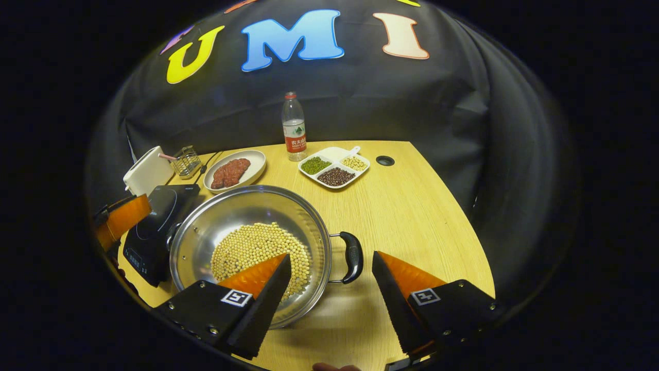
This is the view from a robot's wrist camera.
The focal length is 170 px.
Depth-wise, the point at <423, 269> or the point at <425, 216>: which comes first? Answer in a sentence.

Between the point at <423, 269> and the point at <425, 216>, the one closer to the camera is the point at <423, 269>.

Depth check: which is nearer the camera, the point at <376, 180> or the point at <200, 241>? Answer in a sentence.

Looking at the point at <376, 180> and the point at <200, 241>, the camera sits closer to the point at <200, 241>.

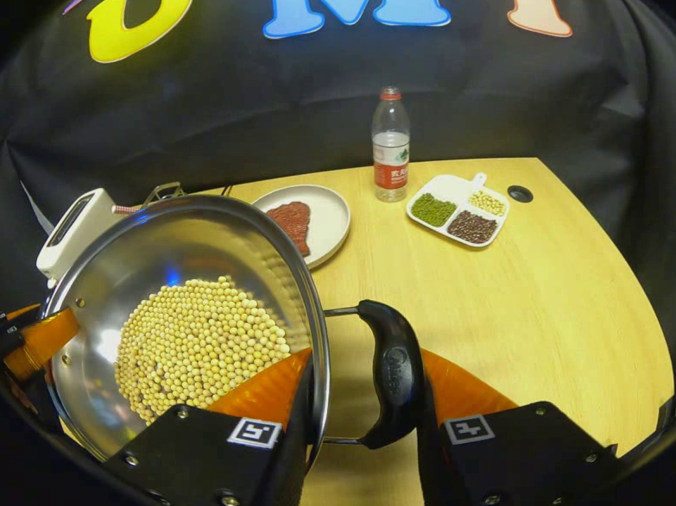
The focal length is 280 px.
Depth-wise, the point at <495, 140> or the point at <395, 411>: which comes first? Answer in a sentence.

Between the point at <495, 140> and the point at <395, 411>, the one closer to the camera is the point at <395, 411>.

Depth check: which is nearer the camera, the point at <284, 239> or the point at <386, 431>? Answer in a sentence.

Looking at the point at <284, 239> and the point at <386, 431>, the camera sits closer to the point at <386, 431>.

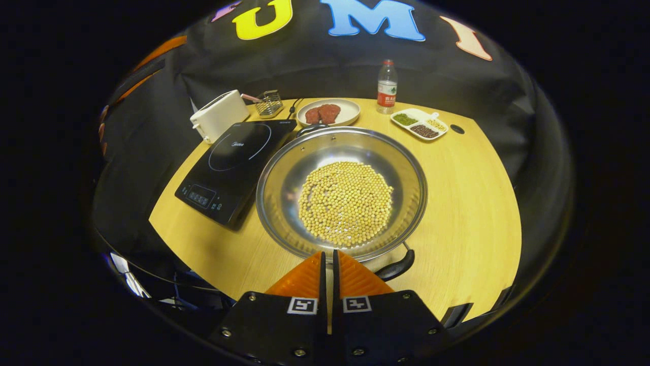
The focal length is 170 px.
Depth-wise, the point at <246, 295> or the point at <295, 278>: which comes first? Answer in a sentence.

Between the point at <246, 295> and the point at <295, 278>, the one closer to the camera is the point at <246, 295>.

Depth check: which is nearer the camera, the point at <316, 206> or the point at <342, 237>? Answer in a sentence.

Looking at the point at <316, 206> and the point at <342, 237>, the camera sits closer to the point at <342, 237>.

